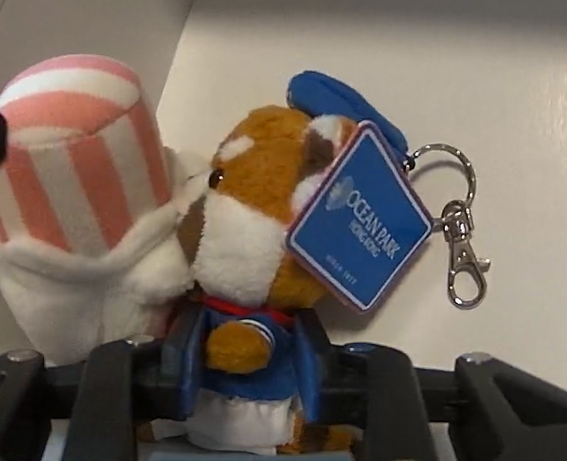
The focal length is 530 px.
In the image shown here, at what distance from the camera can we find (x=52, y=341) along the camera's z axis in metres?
0.147

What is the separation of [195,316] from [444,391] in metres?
0.069

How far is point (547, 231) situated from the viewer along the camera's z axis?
6.81 inches

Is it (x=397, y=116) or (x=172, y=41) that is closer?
(x=397, y=116)

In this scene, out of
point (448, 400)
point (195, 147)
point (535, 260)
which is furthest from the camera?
point (195, 147)

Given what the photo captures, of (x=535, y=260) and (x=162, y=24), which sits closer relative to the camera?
(x=535, y=260)

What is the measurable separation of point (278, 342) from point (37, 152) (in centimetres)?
8.0

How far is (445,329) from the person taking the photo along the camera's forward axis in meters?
0.182

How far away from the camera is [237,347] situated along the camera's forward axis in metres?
0.133

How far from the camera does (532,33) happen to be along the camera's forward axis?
184 mm

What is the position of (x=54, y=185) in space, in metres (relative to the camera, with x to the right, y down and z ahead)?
(-0.060, -0.011, 0.133)

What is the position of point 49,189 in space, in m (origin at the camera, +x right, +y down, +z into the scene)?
(-0.061, -0.010, 0.132)

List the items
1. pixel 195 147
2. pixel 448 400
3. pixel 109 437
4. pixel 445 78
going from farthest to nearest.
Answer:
pixel 195 147 → pixel 445 78 → pixel 448 400 → pixel 109 437

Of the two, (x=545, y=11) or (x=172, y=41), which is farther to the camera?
(x=172, y=41)

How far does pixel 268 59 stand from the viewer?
0.747 feet

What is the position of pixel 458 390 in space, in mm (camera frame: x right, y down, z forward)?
(32, 29, 91)

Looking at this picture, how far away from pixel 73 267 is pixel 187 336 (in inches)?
1.76

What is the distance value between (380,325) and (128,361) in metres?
0.114

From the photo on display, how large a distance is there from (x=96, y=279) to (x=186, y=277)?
1.02 inches

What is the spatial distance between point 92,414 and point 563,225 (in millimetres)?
161

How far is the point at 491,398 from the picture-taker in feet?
0.260

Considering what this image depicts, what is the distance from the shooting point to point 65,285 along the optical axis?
0.145 metres

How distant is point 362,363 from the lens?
105 mm
